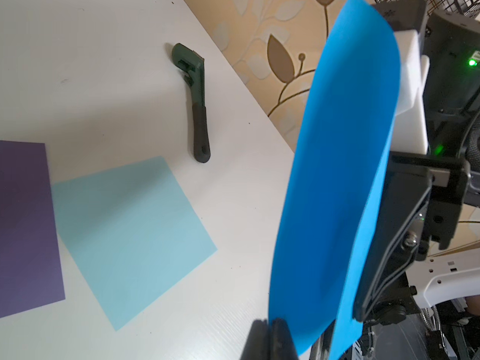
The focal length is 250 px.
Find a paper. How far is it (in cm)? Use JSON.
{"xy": [135, 238], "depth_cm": 28.1}
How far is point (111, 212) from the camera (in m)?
0.28
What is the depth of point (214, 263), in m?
0.34
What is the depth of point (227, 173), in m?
0.43
